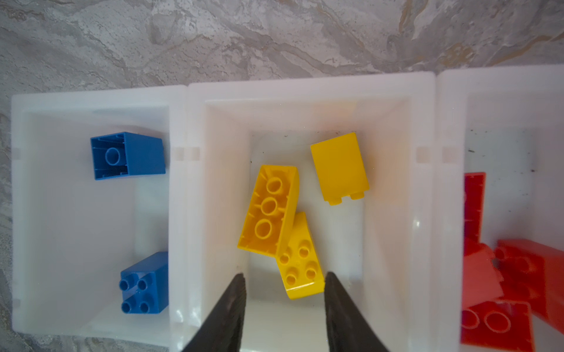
<question>Can you estimate how wide the blue lego at 126,154 actually is?
Options: 6.5 centimeters | 3.1 centimeters</question>
<answer>3.1 centimeters</answer>
<question>Could you tell me how far apart the blue lego at 126,154 and the blue studded plastic brick at 143,284 really are?
Options: 9.5 centimeters | 19.7 centimeters | 40.8 centimeters | 4.6 centimeters</question>
<answer>9.5 centimeters</answer>
